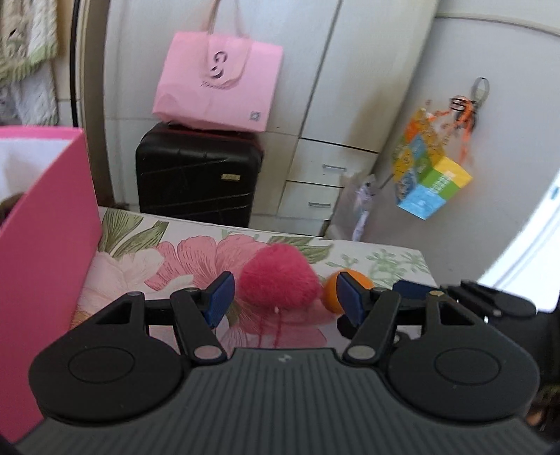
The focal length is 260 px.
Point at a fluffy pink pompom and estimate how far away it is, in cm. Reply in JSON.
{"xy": [279, 278], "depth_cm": 19.7}
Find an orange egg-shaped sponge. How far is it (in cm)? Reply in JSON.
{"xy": [329, 299], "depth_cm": 21.7}
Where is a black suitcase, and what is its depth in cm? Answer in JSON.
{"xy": [191, 174], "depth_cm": 65.8}
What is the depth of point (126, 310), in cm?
7.8
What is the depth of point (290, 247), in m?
0.220
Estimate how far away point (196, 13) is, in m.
0.553
